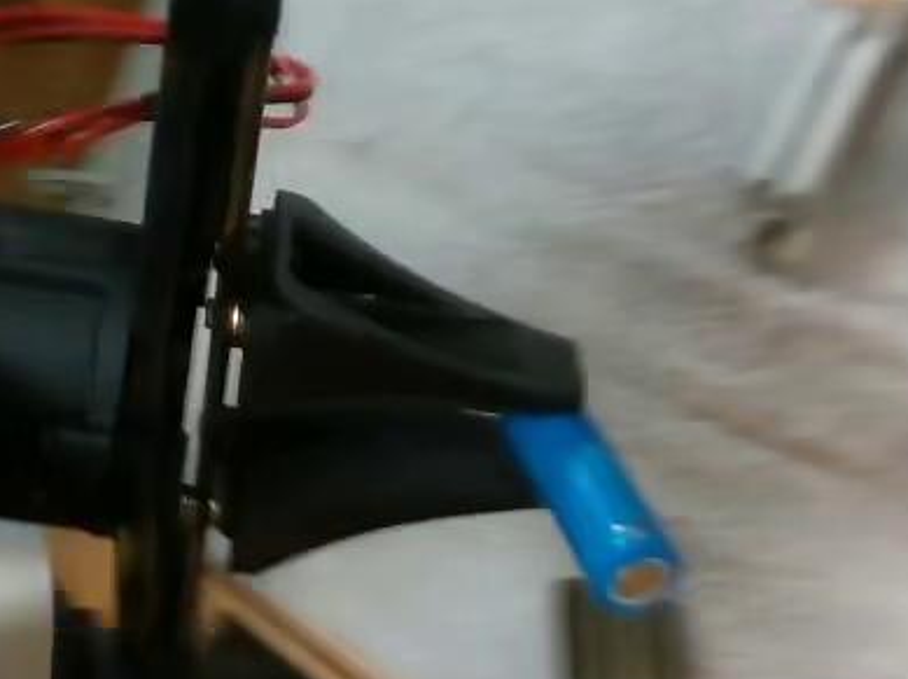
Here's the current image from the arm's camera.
What is the maximum extent of the blue cylinder? No need to be exact.
Answer:
4cm.
How far does the blue cylinder lie from the point of view of this shot? No need to be exact.
Answer:
28cm.
